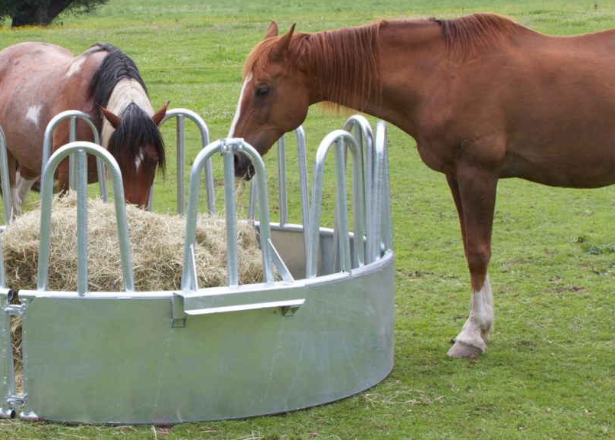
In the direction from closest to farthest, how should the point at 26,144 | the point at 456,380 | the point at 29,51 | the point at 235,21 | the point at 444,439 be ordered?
the point at 444,439 → the point at 456,380 → the point at 26,144 → the point at 29,51 → the point at 235,21

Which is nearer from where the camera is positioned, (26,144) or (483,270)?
(483,270)

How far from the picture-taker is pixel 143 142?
5.15 metres

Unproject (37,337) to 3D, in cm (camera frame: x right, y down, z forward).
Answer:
(-117, 50, 387)

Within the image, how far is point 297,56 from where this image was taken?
4.74 m

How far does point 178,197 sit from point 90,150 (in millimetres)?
2247

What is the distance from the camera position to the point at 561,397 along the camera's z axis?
14.3 feet

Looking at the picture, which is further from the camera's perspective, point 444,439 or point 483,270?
point 483,270

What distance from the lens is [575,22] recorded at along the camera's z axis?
21994mm

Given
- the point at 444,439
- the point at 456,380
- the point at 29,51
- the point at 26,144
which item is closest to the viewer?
the point at 444,439

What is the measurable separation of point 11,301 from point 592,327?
11.2 feet

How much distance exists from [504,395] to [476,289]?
2.35 feet

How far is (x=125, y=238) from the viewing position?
12.5 feet

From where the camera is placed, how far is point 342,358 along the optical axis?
431 centimetres

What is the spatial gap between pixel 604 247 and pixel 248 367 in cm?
423

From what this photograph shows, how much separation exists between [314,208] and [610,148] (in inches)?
73.5

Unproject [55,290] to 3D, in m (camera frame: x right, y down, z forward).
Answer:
(-1.21, 0.34, 4.29)

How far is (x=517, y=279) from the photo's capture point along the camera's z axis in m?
6.45

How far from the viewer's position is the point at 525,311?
18.9ft

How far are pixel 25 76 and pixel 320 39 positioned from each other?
3.47 m

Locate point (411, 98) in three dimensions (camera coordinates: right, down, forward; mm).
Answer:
(578, -673, 4880)

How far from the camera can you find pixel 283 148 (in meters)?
6.07

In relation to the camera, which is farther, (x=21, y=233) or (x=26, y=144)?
(x=26, y=144)
